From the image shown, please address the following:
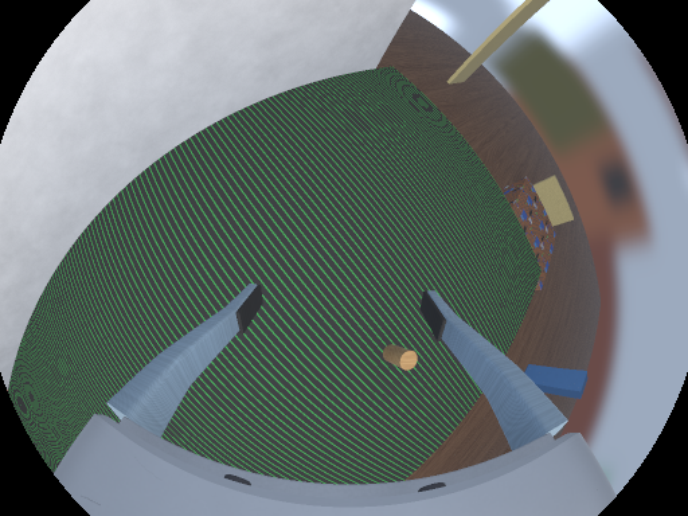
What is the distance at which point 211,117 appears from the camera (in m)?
0.31

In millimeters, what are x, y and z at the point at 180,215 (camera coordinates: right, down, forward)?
(-225, -58, 250)

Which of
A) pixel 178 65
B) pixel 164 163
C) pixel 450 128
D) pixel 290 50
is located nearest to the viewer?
pixel 178 65

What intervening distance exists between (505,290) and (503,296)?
0.02m

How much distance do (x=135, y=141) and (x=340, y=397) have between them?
0.51m

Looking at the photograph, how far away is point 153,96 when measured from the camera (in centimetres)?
17.9

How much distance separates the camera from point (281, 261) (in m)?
0.28

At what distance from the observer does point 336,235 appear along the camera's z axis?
1.021 ft

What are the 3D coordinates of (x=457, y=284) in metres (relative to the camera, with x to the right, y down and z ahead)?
(0.201, 0.046, 0.362)

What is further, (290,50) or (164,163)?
(290,50)

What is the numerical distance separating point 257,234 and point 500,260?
479mm

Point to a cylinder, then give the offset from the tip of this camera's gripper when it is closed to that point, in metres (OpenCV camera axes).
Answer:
(399, 356), offset (0.072, 0.101, 0.133)

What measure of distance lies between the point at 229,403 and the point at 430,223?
41.6cm

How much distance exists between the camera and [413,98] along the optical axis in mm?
427

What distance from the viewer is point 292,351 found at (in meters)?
0.27

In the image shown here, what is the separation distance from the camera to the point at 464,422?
106.3cm

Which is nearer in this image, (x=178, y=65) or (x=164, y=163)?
(x=178, y=65)

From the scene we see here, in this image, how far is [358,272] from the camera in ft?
1.02
